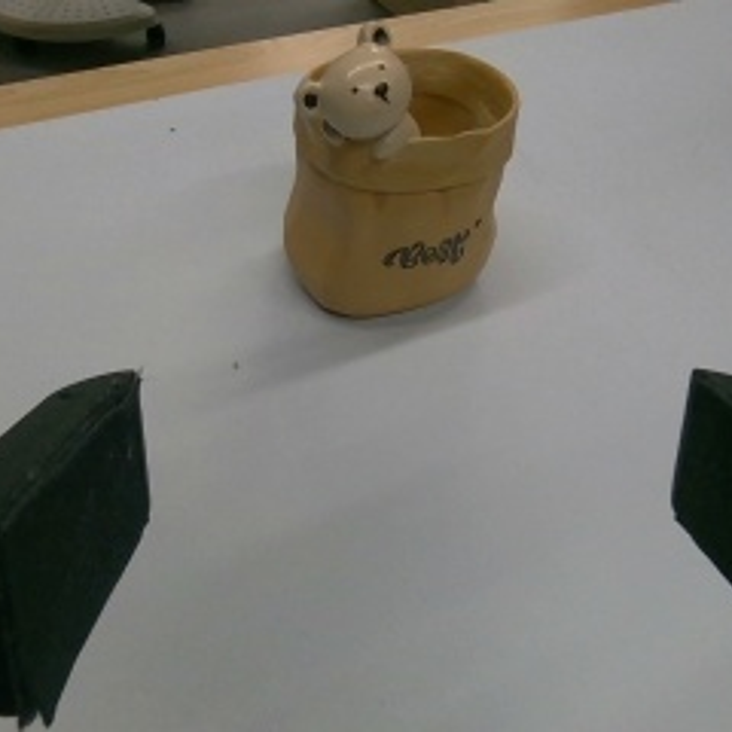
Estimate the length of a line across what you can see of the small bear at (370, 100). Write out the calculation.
Physical span ~ 3.2 cm
Edges: (336, 63), (408, 142)
Span in pixels = sqrt((408 - 336)**2 + (142 - 63)**2) = 107 px
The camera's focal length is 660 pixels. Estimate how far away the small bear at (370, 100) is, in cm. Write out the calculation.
Depth = focal length * physical span / span in pixels = 660 * 3.2 / 107 = 19.7 cm
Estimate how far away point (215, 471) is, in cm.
21.7
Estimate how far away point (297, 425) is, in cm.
23.0
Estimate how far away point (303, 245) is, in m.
0.252
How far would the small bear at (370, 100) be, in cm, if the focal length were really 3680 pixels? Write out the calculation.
Depth = focal length * physical span / span in pixels = 3680 * 3.2 / 107 = 110.1 cm
